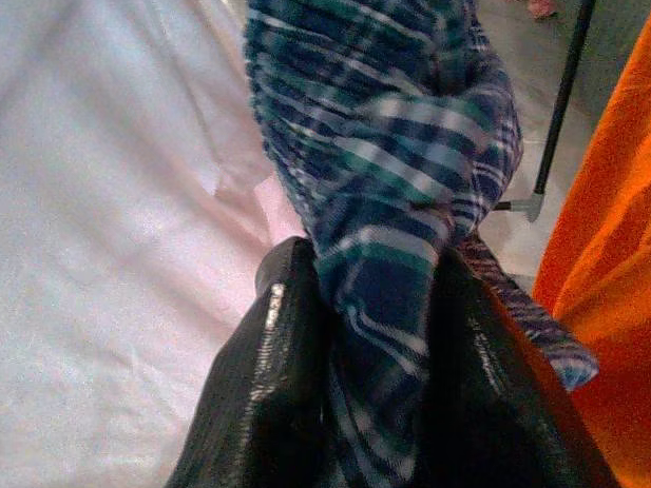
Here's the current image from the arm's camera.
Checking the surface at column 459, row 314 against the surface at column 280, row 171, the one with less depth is the surface at column 459, row 314.
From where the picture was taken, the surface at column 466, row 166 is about 3 inches away.
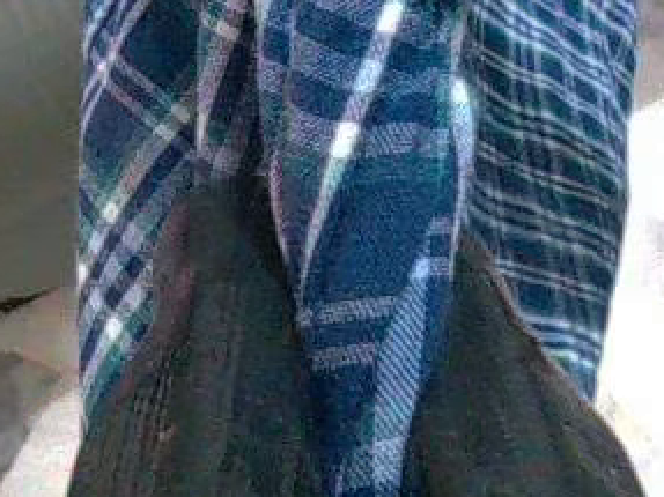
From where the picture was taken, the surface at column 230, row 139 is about 4 inches away.
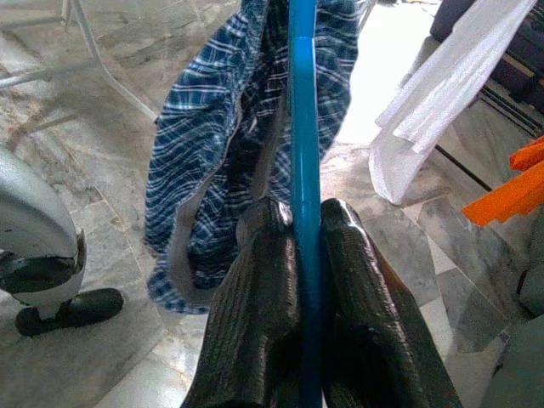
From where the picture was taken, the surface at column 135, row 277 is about 31 inches away.
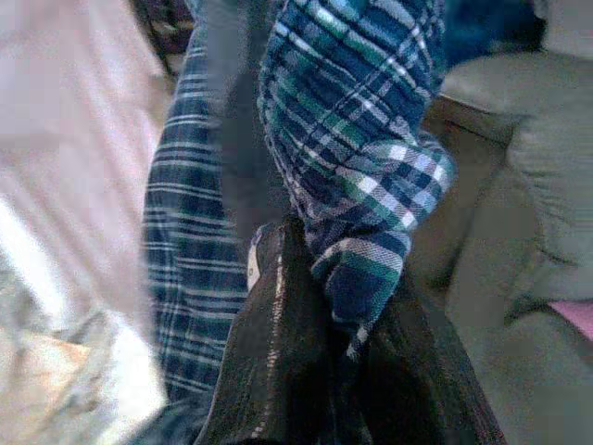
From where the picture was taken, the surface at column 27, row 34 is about 18 inches away.
